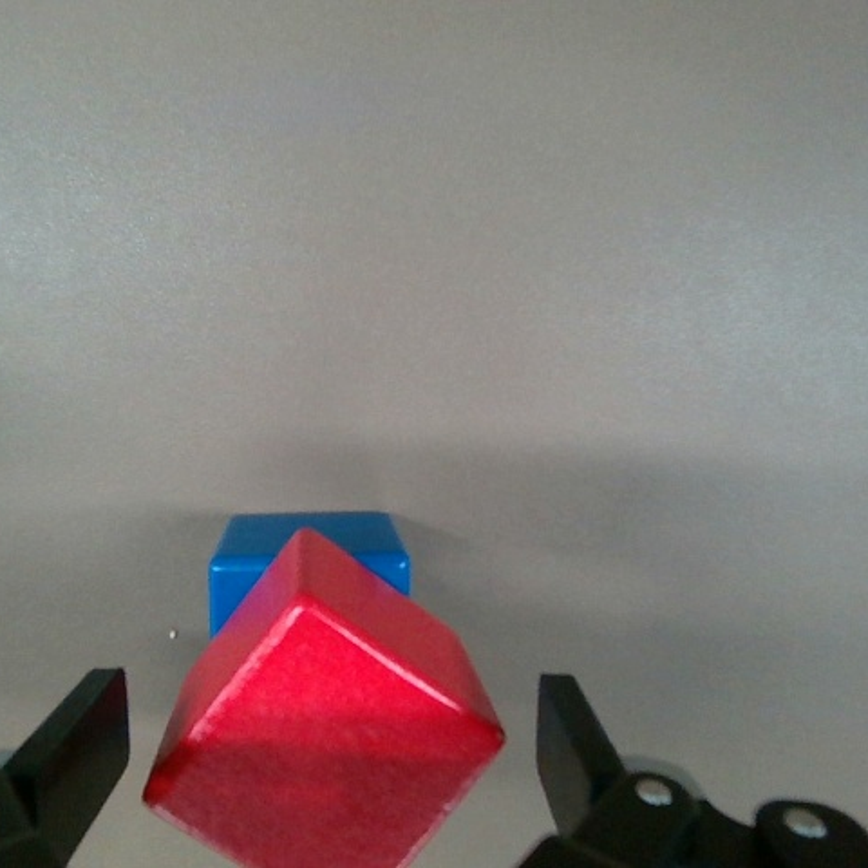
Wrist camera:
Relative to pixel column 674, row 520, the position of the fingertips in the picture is lower.
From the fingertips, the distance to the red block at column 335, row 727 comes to 4 cm.
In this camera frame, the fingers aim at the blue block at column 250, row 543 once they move up.
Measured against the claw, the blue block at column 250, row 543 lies left.
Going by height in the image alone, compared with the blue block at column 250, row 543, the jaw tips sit lower.
